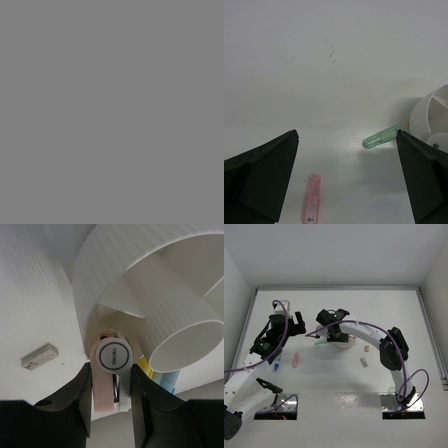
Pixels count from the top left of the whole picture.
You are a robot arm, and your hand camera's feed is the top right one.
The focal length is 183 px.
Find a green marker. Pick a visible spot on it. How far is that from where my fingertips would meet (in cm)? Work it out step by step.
Where the fingertips would meet: pixel (346, 134), depth ≈ 14.9 cm
Green marker: pixel (380, 136), depth ≈ 38.0 cm
Forward = object depth − fingertip depth = 38.0 − 14.9 = 23.1 cm
Right of the fingertips ≈ 6.0 cm
Down from the fingertips ≈ 3.3 cm
Total distance = √(forward² + right² + down²) = √(23.1² + 6.0² + 3.3²) = 24.1 cm
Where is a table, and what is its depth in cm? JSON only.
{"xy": [297, 70], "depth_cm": 39.4}
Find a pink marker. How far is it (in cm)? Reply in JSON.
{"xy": [312, 205], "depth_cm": 32.7}
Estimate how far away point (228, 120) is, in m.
0.345
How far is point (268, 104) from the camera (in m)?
0.365
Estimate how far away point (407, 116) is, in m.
0.413
